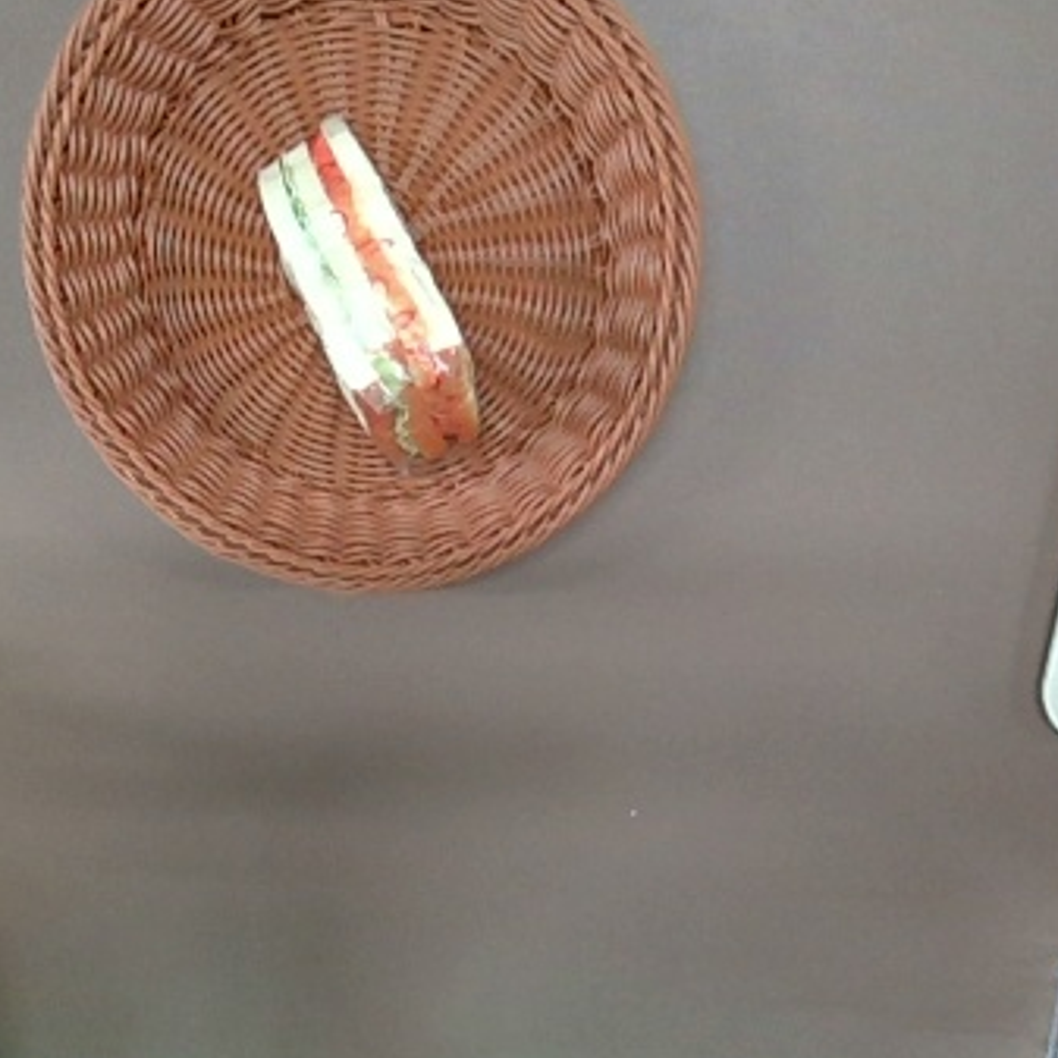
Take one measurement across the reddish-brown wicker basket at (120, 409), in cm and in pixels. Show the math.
Real size ≈ 29.3 cm
Edges: (23, 265), (698, 265)
Apparent size = 698 - 23 = 675 px
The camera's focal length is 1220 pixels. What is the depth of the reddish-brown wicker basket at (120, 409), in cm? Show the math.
Depth = focal length · real size / apparent size = 1220 · 29.3 / 675 = 53.0 cm
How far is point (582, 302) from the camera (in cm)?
57.1
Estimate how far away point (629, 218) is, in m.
0.543
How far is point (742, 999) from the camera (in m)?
0.708
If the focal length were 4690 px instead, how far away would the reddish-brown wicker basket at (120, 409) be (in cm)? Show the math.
Depth = focal length · real size / apparent size = 4690 · 29.3 / 675 = 203.6 cm
